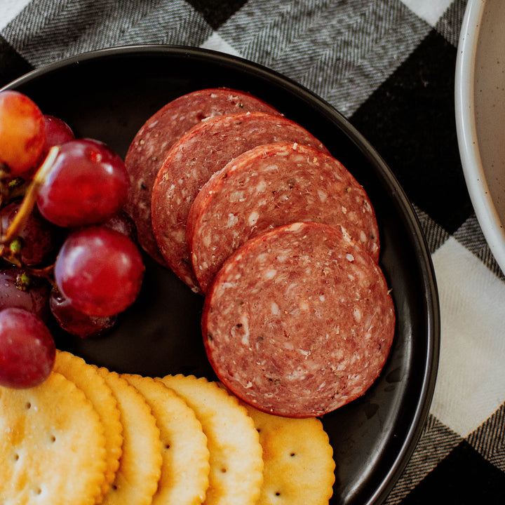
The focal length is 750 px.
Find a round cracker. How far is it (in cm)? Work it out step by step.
Location: (100, 405)
Endpoints: (65, 351), (113, 481)
Size in pixels = sqrt((113 - 65)^2 + (481 - 351)^2) = 139 px
Actual size: about 3.9 cm
Distance = focal length * actual size / size in pixels = 750 * 3.9 / 139 = 21.0 cm
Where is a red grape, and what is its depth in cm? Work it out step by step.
Location: (83, 185)
Endpoints: (47, 219), (116, 154)
Size in pixels = sqrt((116 - 47)^2 + (219 - 154)^2) = 95 px
Actual size: about 2.2 cm
Distance = focal length * actual size / size in pixels = 750 * 2.2 / 95 = 17.4 cm
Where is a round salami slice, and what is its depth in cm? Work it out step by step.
Location: (299, 320)
Endpoints: (247, 402), (351, 240)
Size in pixels = sqrt((351 - 247)^2 + (402 - 240)^2) = 193 px
Actual size: about 5.4 cm
Distance = focal length * actual size / size in pixels = 750 * 5.4 / 193 = 21.0 cm
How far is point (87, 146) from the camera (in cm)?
17.6
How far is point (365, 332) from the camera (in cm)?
21.5
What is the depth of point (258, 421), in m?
0.22
